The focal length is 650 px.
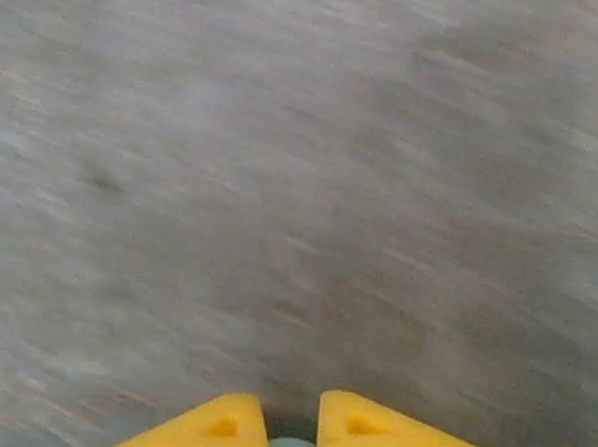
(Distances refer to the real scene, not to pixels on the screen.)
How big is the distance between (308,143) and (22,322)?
0.191ft

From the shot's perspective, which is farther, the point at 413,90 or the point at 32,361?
the point at 32,361

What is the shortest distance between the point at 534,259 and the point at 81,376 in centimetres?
7.4

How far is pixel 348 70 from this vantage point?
0.09 m

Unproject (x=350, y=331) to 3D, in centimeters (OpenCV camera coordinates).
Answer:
(0.8, 1.6, 9.6)

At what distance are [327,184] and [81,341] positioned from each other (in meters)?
0.05

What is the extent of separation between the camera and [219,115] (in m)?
0.10

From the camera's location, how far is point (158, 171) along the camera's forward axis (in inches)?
3.90

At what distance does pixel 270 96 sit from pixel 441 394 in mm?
49

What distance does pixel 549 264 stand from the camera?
88mm

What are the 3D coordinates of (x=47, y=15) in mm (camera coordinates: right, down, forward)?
(-39, -33, 99)

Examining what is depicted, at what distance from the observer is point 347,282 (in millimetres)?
95

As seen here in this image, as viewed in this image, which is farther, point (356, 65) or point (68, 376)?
point (68, 376)

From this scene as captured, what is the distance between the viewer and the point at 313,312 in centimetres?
9.7

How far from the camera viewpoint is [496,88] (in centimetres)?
8.5

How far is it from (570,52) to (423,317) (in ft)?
0.13

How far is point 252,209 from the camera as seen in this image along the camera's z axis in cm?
9.6

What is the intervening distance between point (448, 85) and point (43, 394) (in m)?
0.08

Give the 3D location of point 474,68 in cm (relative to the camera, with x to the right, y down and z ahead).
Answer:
(2.4, -2.1, 8.6)

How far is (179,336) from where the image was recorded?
0.10 meters
